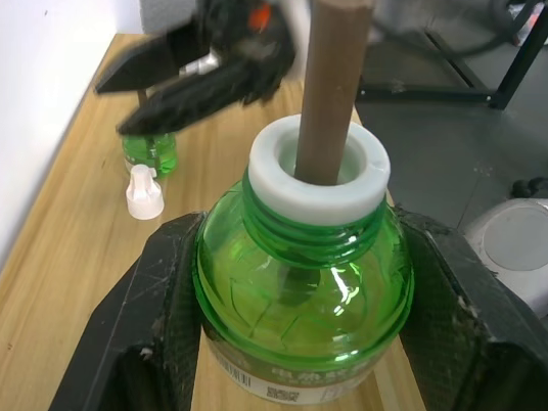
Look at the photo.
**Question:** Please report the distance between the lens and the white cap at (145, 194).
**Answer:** Approximately 28.6 centimeters.

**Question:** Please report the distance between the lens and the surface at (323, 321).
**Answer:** Approximately 7.1 centimeters.

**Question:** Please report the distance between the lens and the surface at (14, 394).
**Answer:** Approximately 21.5 centimeters.

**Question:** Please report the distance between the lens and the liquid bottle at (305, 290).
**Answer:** Approximately 7.0 centimeters.

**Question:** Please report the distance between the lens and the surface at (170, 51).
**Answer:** Approximately 21.9 centimeters.

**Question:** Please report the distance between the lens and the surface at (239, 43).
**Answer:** Approximately 19.3 centimeters.

